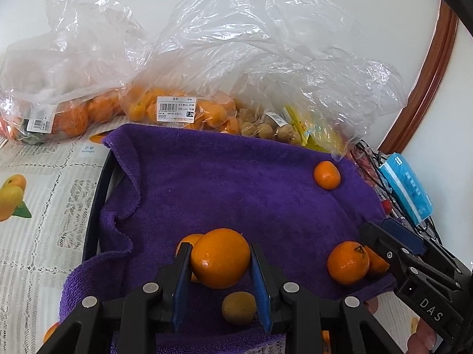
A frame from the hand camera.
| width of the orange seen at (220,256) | 3 cm |
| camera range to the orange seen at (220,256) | 10 cm |
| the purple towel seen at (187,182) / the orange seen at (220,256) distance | 12 cm |
